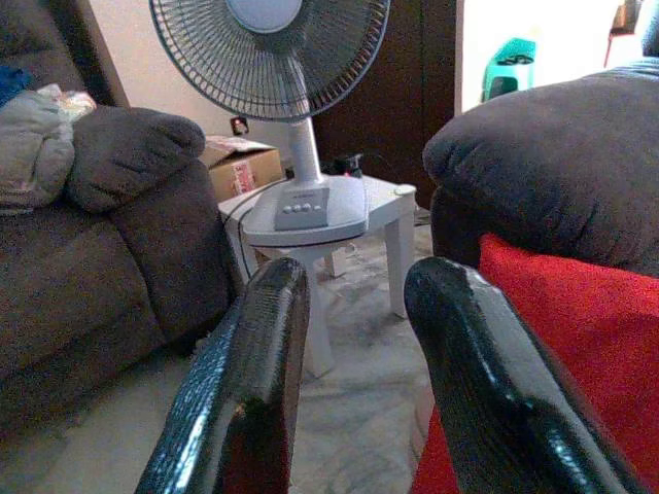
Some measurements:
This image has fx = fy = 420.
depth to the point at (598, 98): 54.1 centimeters
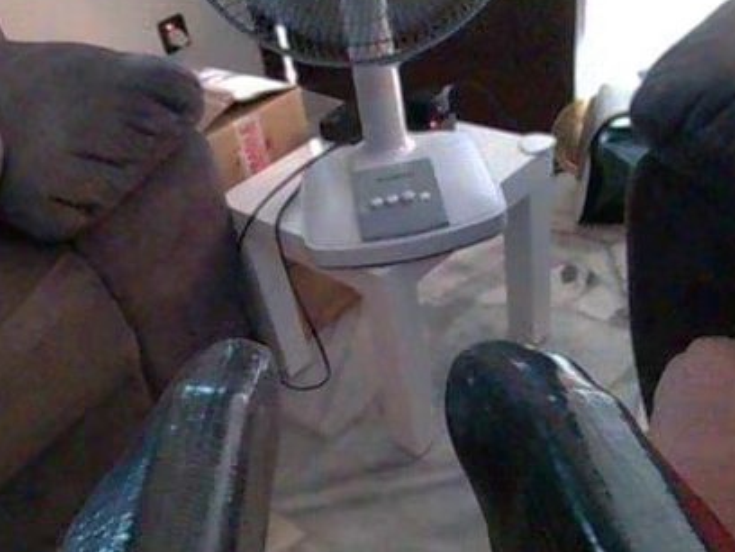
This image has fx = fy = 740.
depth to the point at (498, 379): 8.9 centimeters
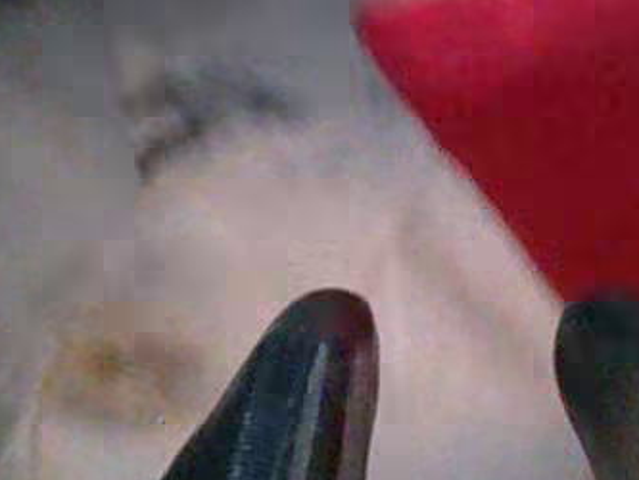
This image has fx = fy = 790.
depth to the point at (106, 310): 83.5 centimeters
